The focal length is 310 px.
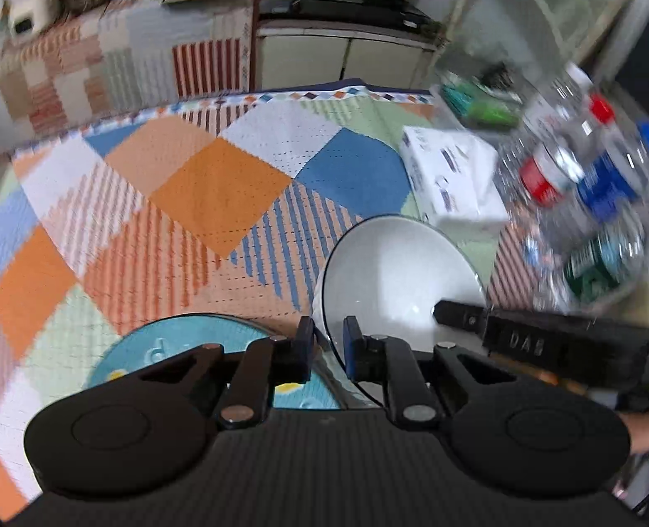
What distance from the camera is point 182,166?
32.6 cm

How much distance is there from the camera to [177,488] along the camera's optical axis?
0.04 m

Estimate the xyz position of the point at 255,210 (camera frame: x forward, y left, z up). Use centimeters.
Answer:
(31.1, 7.1, 5.4)

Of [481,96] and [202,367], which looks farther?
[481,96]

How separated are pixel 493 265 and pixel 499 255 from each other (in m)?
0.02

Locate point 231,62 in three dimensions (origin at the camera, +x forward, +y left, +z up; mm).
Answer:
(924, 343, 732)

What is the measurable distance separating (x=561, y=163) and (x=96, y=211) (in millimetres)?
522

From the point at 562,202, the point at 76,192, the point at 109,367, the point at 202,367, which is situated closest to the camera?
the point at 202,367

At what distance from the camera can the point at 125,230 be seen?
27.9 cm

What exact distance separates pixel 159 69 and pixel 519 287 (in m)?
1.23

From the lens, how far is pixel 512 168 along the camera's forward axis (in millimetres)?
335

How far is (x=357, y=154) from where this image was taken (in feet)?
1.21

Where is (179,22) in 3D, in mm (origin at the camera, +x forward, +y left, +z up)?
(706, 483, 793)

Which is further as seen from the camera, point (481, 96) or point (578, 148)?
point (481, 96)

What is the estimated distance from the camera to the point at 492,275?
0.31 m

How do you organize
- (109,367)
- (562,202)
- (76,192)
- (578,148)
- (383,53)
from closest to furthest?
(109,367) → (578,148) → (562,202) → (76,192) → (383,53)

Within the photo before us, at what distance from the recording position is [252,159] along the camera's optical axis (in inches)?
13.52

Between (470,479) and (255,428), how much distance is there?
0.140 feet

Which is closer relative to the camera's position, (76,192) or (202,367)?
(202,367)

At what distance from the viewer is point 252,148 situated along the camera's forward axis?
1.152 ft

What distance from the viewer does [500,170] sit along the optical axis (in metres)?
0.36

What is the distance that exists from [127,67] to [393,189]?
109.0cm

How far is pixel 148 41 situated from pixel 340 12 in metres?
0.71
